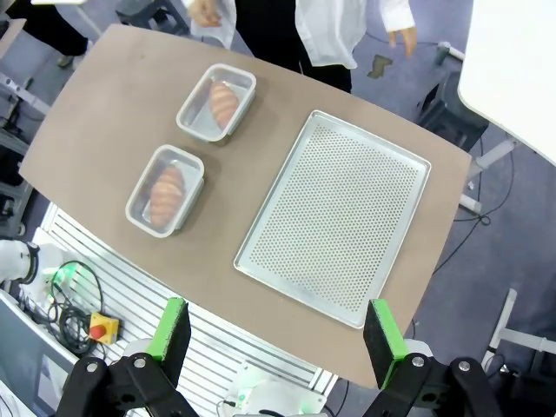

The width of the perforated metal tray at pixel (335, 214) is 12.1 inches.
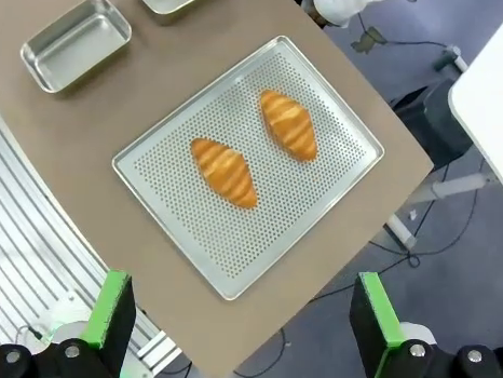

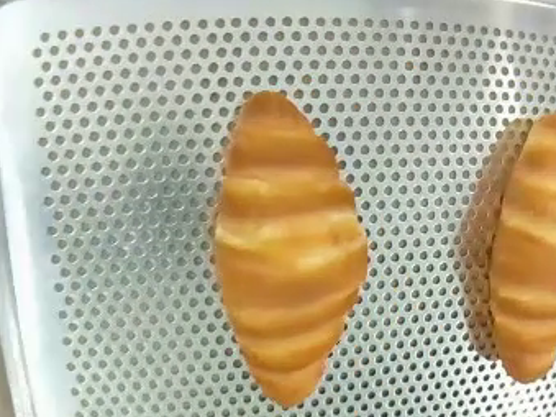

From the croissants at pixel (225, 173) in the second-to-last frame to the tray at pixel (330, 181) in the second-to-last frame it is 8.0 inches.
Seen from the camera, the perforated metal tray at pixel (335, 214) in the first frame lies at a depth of 26.5 inches.
